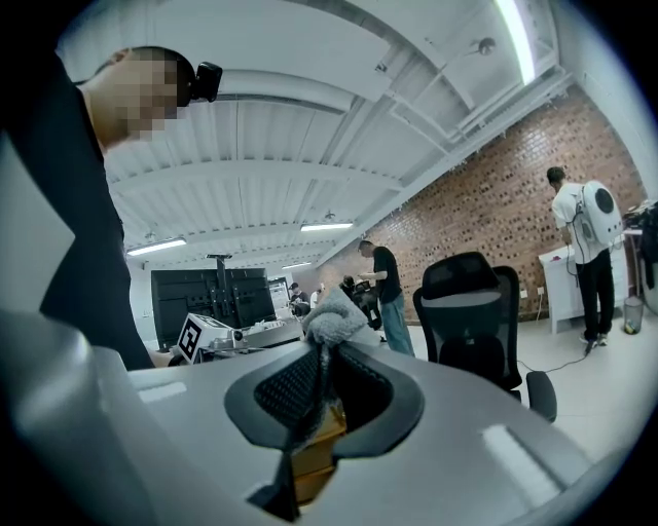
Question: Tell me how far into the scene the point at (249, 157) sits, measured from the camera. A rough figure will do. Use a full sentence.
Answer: Seen from the camera, the point at (249, 157) lies at a depth of 1.5 m.

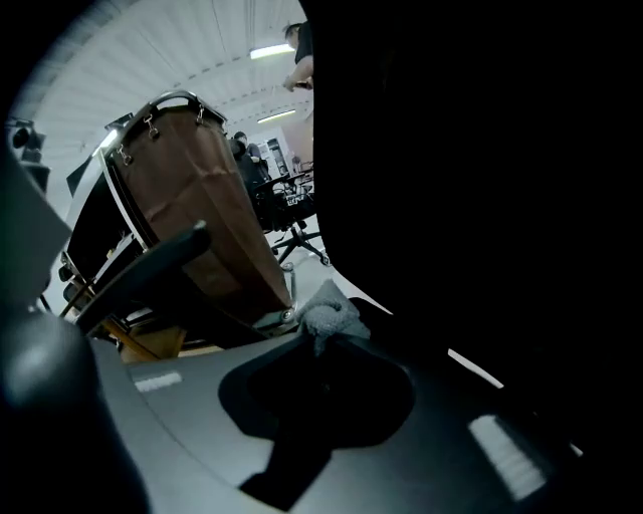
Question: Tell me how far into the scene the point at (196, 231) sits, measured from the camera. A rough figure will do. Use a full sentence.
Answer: Seen from the camera, the point at (196, 231) lies at a depth of 0.1 m.

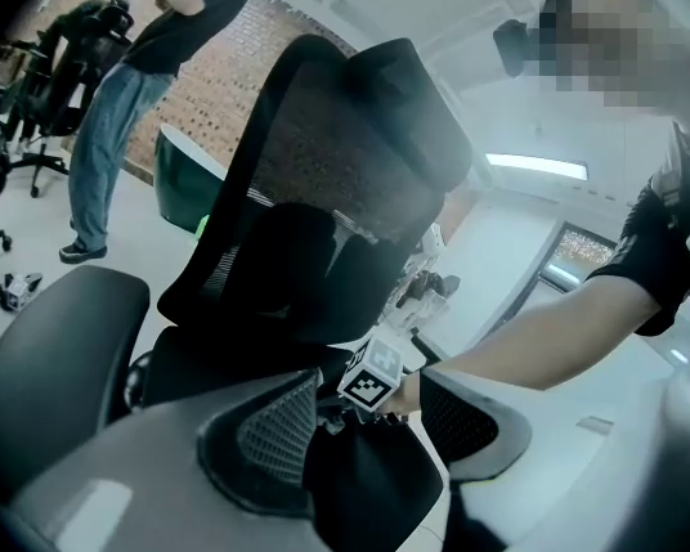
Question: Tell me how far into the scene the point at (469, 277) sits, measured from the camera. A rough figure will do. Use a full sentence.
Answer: Seen from the camera, the point at (469, 277) lies at a depth of 2.4 m.

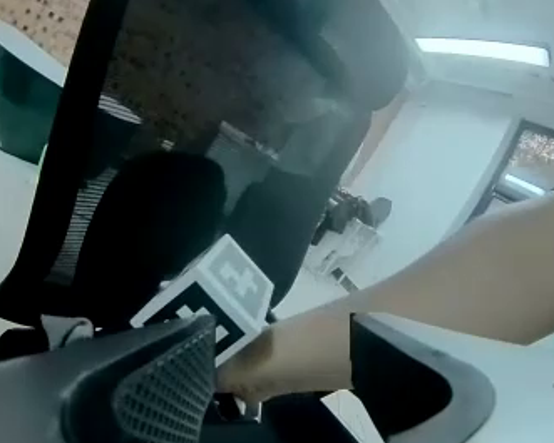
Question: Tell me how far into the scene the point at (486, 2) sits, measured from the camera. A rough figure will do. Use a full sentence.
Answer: Seen from the camera, the point at (486, 2) lies at a depth of 1.0 m.

